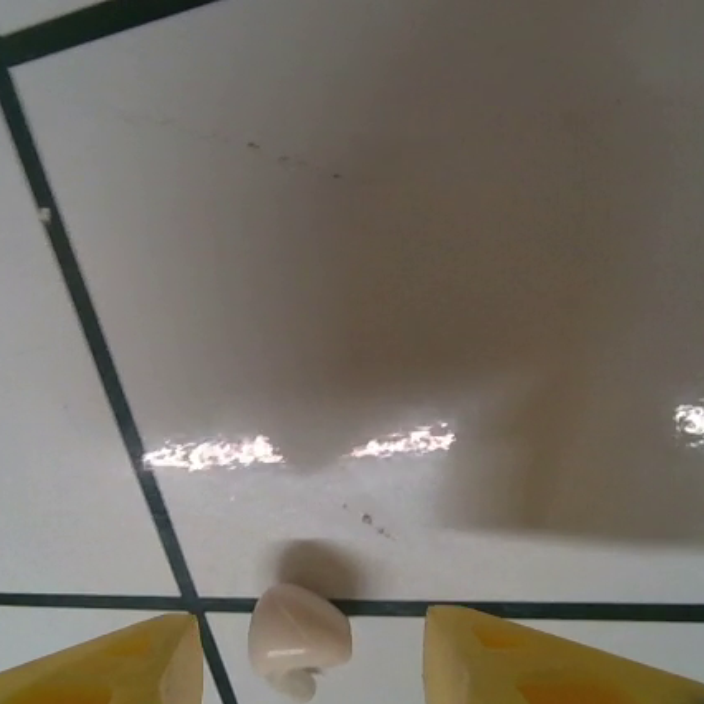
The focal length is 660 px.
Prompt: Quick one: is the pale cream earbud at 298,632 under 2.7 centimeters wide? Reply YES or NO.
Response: YES.

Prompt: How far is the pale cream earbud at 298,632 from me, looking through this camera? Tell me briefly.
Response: Somewhere near 11.1 centimeters.

